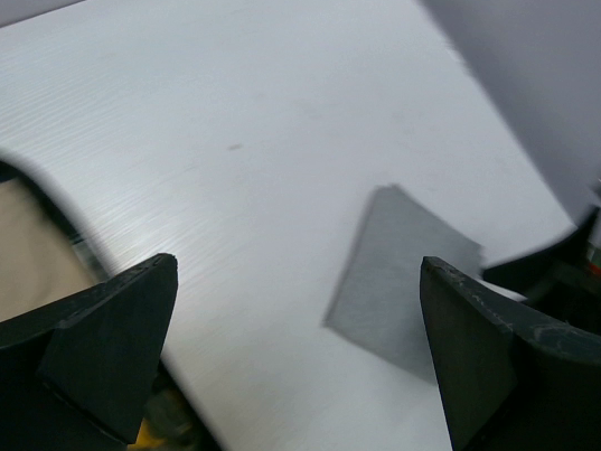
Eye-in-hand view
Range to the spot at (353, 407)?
Its depth is about 0.468 m.

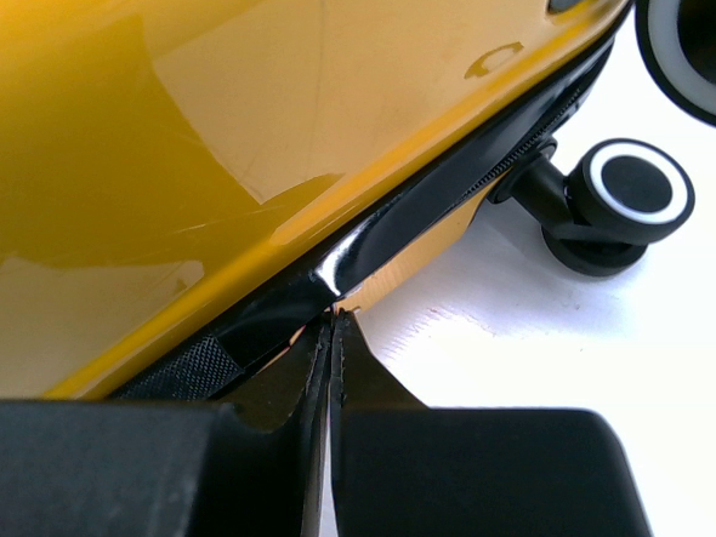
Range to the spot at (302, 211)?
Its depth is about 0.115 m.

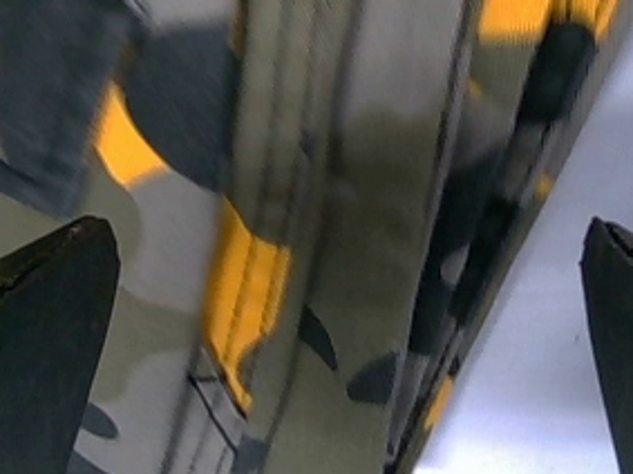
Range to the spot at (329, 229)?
Its depth is about 0.190 m.

